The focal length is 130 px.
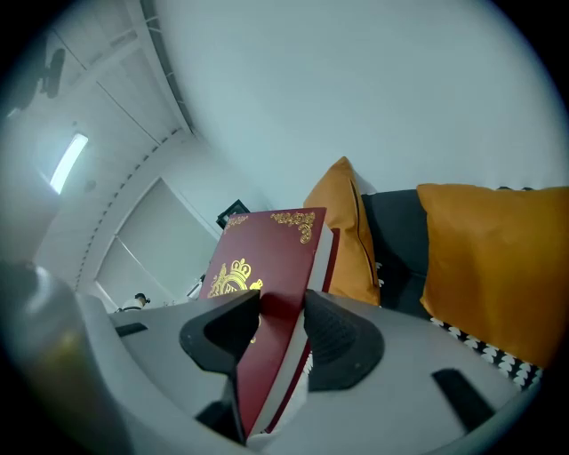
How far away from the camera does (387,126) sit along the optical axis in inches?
9.92

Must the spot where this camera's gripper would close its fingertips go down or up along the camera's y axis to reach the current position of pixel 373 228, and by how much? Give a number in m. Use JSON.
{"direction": "up", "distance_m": 0.039}

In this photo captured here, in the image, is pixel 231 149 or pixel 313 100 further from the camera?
pixel 231 149

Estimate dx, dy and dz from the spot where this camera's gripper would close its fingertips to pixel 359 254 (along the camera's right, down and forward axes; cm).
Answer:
(24.3, 4.0, 28.0)

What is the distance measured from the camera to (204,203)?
216.8 centimetres

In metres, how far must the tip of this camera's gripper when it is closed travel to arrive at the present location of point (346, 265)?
0.365

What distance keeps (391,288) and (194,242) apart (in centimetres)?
280.6

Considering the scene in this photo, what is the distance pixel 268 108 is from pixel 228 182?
1971 mm

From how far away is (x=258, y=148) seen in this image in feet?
2.970

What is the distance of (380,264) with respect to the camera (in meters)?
0.516

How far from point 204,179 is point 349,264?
2544 millimetres

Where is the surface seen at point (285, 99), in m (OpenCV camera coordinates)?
(0.005, -0.490, 0.414)

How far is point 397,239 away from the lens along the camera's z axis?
0.375 m

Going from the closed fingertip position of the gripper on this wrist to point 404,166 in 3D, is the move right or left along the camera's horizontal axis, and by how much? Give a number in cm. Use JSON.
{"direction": "right", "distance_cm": 35.1}

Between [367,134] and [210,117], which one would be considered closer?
[367,134]

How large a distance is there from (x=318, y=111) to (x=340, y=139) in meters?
0.121

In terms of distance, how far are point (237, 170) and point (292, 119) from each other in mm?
1647

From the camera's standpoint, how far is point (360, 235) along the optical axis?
413mm

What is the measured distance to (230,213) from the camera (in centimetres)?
169.6

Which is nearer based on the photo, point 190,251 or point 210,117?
point 210,117

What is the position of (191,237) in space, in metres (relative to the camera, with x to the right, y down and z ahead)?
(-1.741, 0.238, 2.232)

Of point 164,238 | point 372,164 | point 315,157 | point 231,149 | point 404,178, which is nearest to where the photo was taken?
point 404,178

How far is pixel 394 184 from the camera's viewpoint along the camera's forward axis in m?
0.358

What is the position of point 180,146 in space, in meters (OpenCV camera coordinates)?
(-1.889, -1.442, 1.890)

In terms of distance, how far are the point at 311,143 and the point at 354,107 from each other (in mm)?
255

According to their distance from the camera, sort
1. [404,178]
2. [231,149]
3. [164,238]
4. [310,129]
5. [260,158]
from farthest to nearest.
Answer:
[164,238] → [231,149] → [260,158] → [310,129] → [404,178]

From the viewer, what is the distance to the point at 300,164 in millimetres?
698
